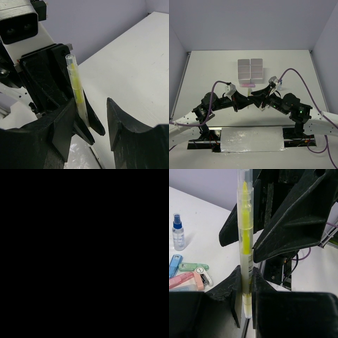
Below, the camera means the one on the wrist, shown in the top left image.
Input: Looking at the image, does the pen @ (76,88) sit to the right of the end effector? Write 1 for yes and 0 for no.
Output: 0
